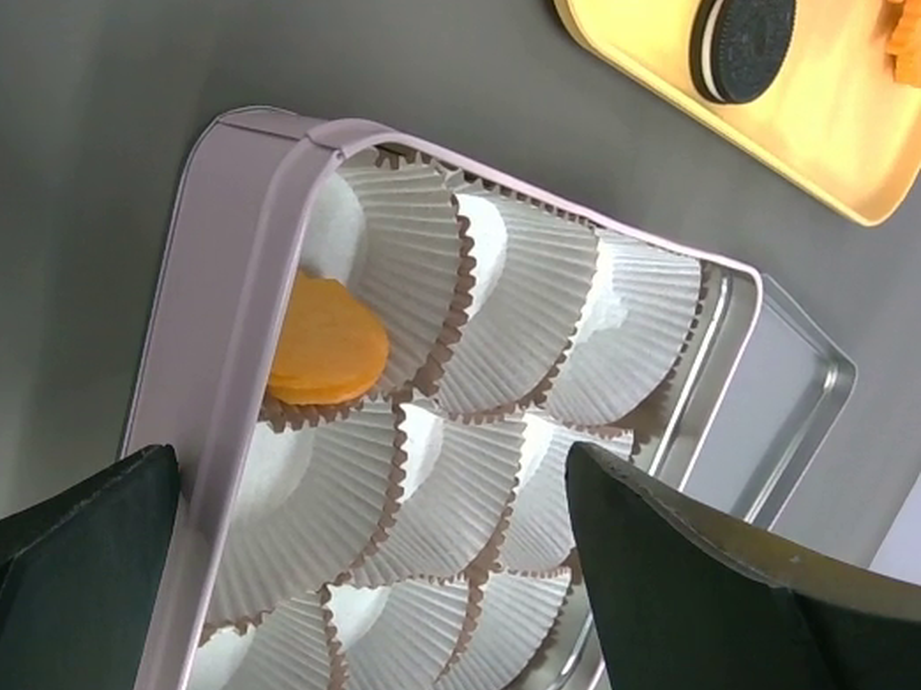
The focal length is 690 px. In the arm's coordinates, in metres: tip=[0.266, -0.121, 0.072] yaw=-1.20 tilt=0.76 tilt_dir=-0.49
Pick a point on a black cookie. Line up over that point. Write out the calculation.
Black cookie: pixel (747, 16)
Where the gripper would land: (327, 430)
Error right in the image ≈ 0.188 m
Error up in the image ≈ 0.095 m
Image right, in the arm's axes = (cos(yaw), sin(yaw)) = (cos(-1.20), sin(-1.20)) = (0.362, -0.932)
Image up, in the arm's axes = (-sin(yaw), cos(yaw)) = (0.932, 0.362)
Move = error right · image right + error up · image up = 0.188 · (0.362, -0.932) + 0.095 · (0.932, 0.362) = (0.157, -0.141) m
New position = tip + move = (0.266, -0.121) + (0.157, -0.141) = (0.423, -0.262) m
Distance to move = √(0.157² + (-0.141)²) = 0.211 m
Lined up before moving (within 0.02 m)? 0.211 ≥ 0.02, so no
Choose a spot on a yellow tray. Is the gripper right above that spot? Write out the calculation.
Yellow tray: pixel (837, 127)
Where the gripper would land: (327, 430)
Error right in the image ≈ 0.304 m
Error up in the image ≈ 0.053 m
Image right, in the arm's axes = (cos(yaw), sin(yaw)) = (cos(-1.20), sin(-1.20)) = (0.362, -0.932)
Image up, in the arm's axes = (-sin(yaw), cos(yaw)) = (0.932, 0.362)
Move = error right · image right + error up · image up = 0.304 · (0.362, -0.932) + 0.053 · (0.932, 0.362) = (0.159, -0.264) m
New position = tip + move = (0.266, -0.121) + (0.159, -0.264) = (0.425, -0.385) m
Distance to move = √(0.159² + (-0.264)²) = 0.308 m
Lined up (within 0.02 m)? 0.308 ≥ 0.02, so no
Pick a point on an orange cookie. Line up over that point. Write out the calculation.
Orange cookie: pixel (330, 353)
Where the gripper would land: (327, 430)
Error right in the image ≈ 0.004 m
Error up in the image ≈ 0.018 m
Image right, in the arm's axes = (cos(yaw), sin(yaw)) = (cos(-1.20), sin(-1.20)) = (0.362, -0.932)
Image up, in the arm's axes = (-sin(yaw), cos(yaw)) = (0.932, 0.362)
Move = error right · image right + error up · image up = 0.004 · (0.362, -0.932) + 0.018 · (0.932, 0.362) = (0.018, 0.003) m
New position = tip + move = (0.266, -0.121) + (0.018, 0.003) = (0.284, -0.118) m
Distance to move = √(0.018² + 0.003²) = 0.018 m
Lined up before moving (within 0.02 m)? 0.018 < 0.02, so yes
